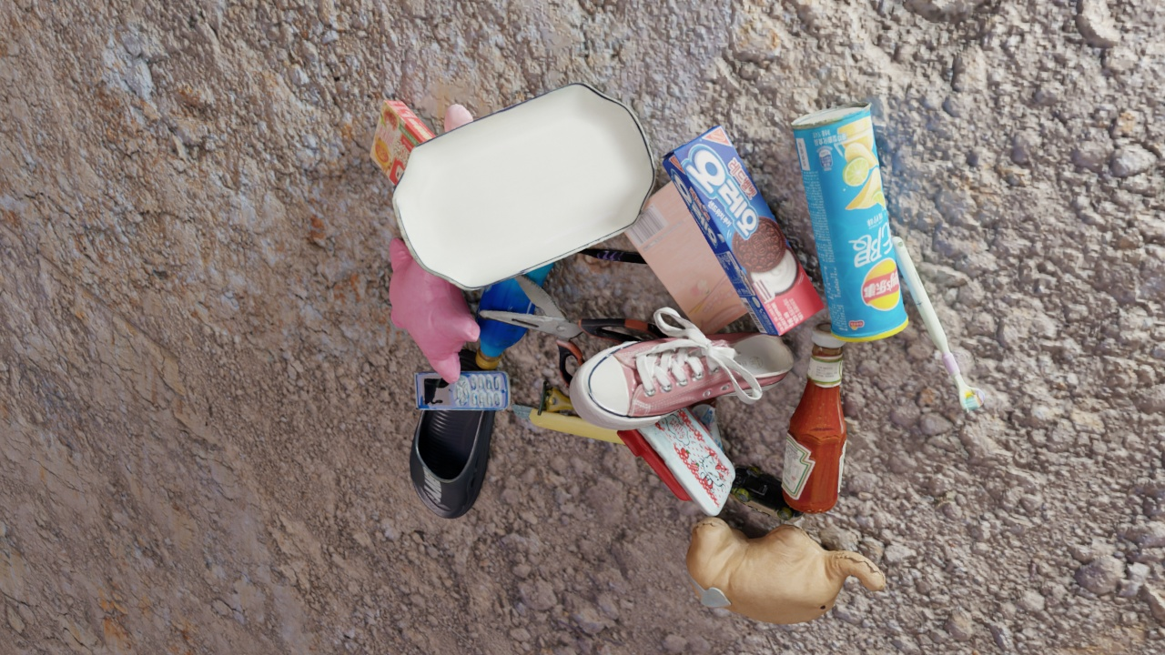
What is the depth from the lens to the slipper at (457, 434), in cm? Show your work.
Edge pixels: (475, 353), (435, 514)
Physical size parallel to the image plane ≈ 21.9 cm
Apparent size = √((475 − 435)² + (514 − 353)²) = 166 px
Focal length ≈ 840 px
Distance from the camera = focal length × physical size / apparent size = 840 × 21.9 / 166 = 110.8 cm
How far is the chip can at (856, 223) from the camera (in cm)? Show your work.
Edge pixels: (827, 109), (870, 341)
Physical size parallel to the image plane ≈ 21.9 cm
Apparent size = √((870 − 827)² + (341 − 109)²) = 236 px
Distance from the camera = focal length × physical size / apparent size = 840 × 21.9 / 236 = 77.9 cm
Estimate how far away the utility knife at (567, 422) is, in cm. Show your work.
Edge pixels: (514, 412), (617, 435)
Physical size parallel to the image plane ≈ 13.1 cm
Apparent size = √((617 − 514)² + (435 − 412)²) = 106 px
Distance from the camera = focal length × physical size / apparent size = 840 × 13.1 / 106 = 103.8 cm
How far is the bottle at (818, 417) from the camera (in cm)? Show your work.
Edge pixels: (829, 323), (802, 512)
Physical size parallel to the image plane ≈ 20.0 cm
Apparent size = √((829 − 802)² + (512 − 323)²) = 191 px
Distance from the camera = focal length × physical size / apparent size = 840 × 20.0 / 191 = 88.0 cm
